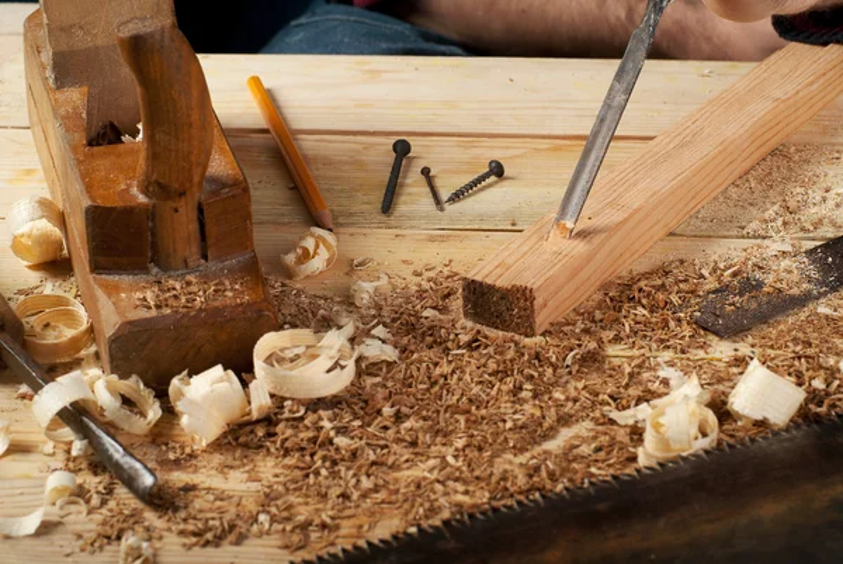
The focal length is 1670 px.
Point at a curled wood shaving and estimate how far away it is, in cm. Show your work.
Pixel: (673, 421)
Endpoints: (638, 449), (708, 395)
Size in pixels = √((708 − 638)² + (449 − 395)²) = 88 px
Actual size ≈ 3.6 cm
Depth = focal length × actual size / size in pixels = 1670 × 3.6 / 88 = 68.3 cm
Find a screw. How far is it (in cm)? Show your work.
Pixel: (395, 172)
Endpoints: (384, 213), (403, 139)
Size in pixels = √((403 − 384)² + (213 − 139)²) = 76 px
Actual size ≈ 3.9 cm
Depth = focal length × actual size / size in pixels = 1670 × 3.9 / 76 = 85.7 cm
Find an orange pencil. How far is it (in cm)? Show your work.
Pixel: (291, 155)
Endpoints: (250, 76), (329, 229)
Size in pixels = √((329 − 250)² + (229 − 76)²) = 172 px
Actual size ≈ 8.7 cm
Depth = focal length × actual size / size in pixels = 1670 × 8.7 / 172 = 84.5 cm
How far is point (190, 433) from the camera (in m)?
0.68
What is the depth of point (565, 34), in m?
1.06
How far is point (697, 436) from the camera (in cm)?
67.3
